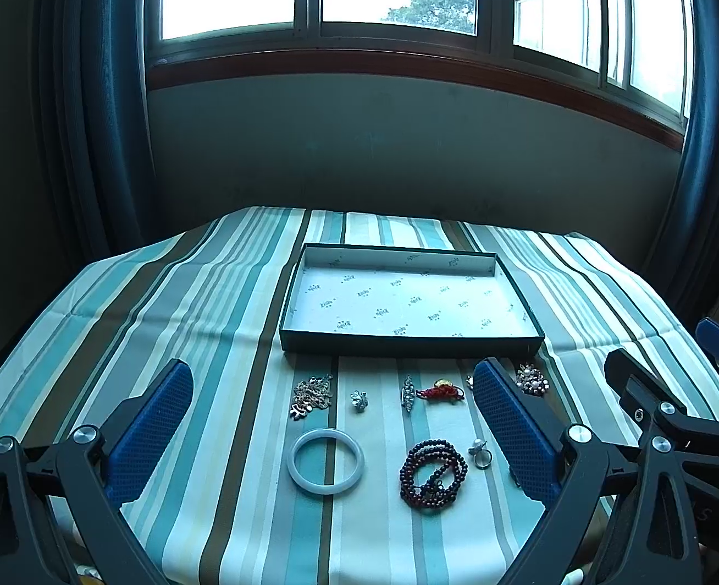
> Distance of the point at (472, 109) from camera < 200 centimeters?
Yes
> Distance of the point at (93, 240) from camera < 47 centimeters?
No
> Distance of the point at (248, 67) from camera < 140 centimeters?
Yes
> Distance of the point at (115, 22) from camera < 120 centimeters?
Yes
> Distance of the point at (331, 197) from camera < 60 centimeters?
No
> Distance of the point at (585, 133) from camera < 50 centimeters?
No
